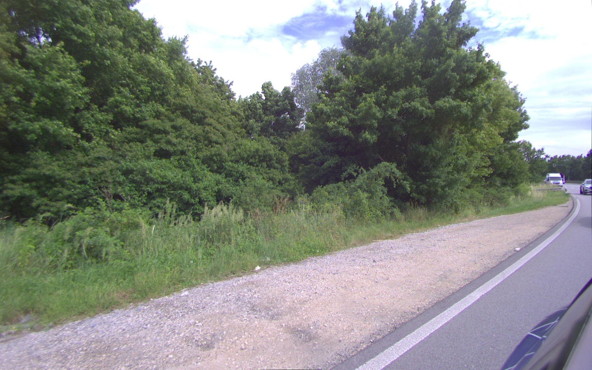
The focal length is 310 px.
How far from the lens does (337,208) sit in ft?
34.5

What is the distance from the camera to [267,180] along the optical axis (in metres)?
11.0

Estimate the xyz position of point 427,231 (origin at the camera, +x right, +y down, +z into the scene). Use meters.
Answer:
(4.50, 1.60, 10.20)

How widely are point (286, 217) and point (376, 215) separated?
14.0 ft

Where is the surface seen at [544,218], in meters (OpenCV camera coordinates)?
(10.21, 1.45, 12.38)

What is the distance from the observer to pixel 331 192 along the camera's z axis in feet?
39.9

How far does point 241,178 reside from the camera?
1070 centimetres

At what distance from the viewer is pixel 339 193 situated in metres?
11.9

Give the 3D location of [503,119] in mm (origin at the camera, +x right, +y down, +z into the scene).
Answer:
(13284, -3777, 19237)

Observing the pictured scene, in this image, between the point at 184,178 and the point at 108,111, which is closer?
the point at 184,178

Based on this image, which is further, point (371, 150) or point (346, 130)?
point (371, 150)

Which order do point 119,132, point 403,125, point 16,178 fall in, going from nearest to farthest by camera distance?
point 16,178 < point 119,132 < point 403,125

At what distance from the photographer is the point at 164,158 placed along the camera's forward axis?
31.1ft

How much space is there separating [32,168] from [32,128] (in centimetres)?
124

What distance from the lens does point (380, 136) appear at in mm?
14553

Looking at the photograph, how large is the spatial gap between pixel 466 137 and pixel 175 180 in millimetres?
13549

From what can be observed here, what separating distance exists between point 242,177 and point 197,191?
211 cm

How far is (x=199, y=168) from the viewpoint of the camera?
1001cm

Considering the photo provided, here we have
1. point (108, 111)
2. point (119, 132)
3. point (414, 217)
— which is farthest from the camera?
point (414, 217)

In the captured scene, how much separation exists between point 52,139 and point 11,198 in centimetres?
189

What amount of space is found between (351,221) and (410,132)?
19.9 ft

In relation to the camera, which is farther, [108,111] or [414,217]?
[414,217]

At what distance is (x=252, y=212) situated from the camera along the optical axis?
7.71 m
